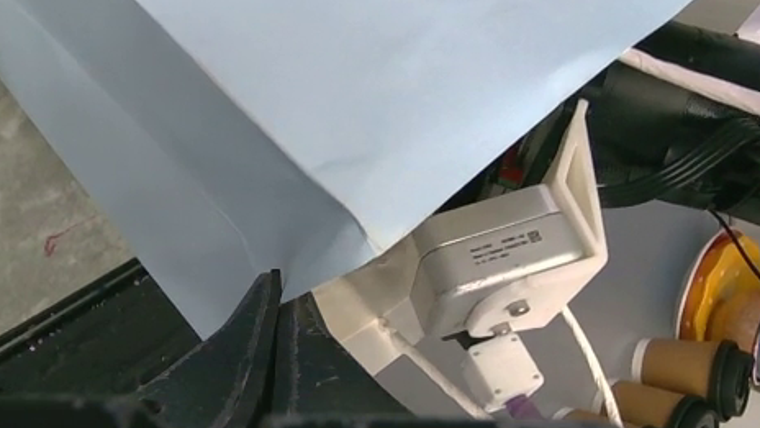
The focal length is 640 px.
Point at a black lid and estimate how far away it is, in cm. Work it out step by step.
Location: (732, 364)
Opposite edges: (724, 419), (736, 344)
Apparent span = √((736 − 724)² + (419 − 344)²) = 76 px
Real span ≈ 8.2 cm
Depth = focal length × real span / apparent span = 640 × 8.2 / 76 = 69.1 cm
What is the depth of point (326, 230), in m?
0.129
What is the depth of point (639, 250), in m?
0.712
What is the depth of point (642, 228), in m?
0.707
